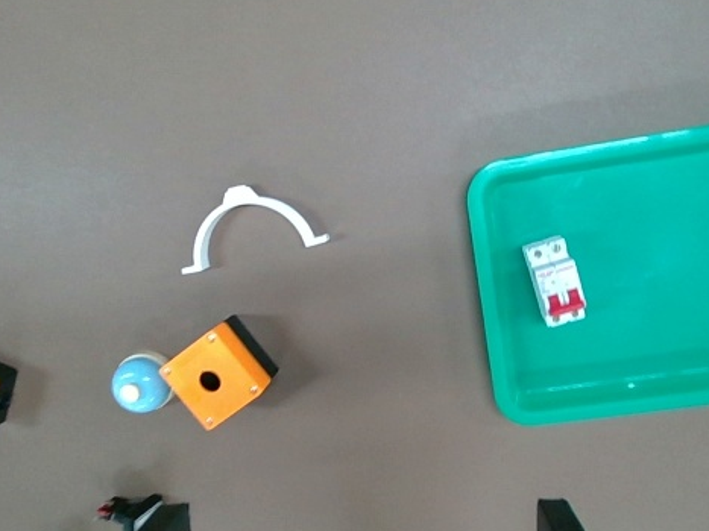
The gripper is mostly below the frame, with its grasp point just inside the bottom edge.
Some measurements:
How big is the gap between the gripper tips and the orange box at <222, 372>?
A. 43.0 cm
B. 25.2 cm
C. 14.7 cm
A
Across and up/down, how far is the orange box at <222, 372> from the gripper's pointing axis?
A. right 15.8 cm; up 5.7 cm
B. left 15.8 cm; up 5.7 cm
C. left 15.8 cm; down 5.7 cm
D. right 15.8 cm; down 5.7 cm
C
